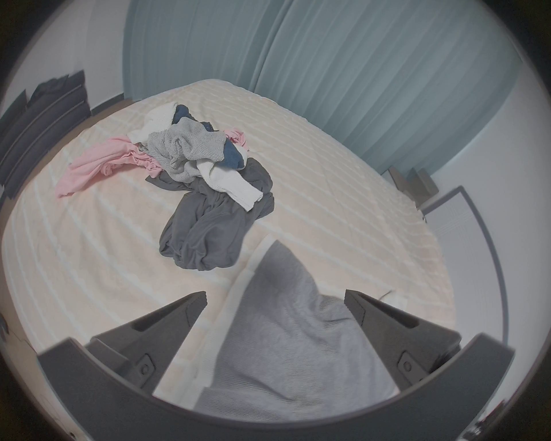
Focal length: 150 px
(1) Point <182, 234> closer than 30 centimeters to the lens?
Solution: Yes
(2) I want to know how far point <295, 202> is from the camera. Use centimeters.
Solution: About 41.9 centimeters from the camera.
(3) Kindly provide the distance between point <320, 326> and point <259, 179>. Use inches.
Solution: Around 14.3 inches, point to point.
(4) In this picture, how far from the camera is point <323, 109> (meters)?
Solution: The depth is 0.916 meters.
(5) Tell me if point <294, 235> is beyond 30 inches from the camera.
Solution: No
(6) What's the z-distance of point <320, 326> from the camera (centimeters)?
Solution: Around 25.1 centimeters.
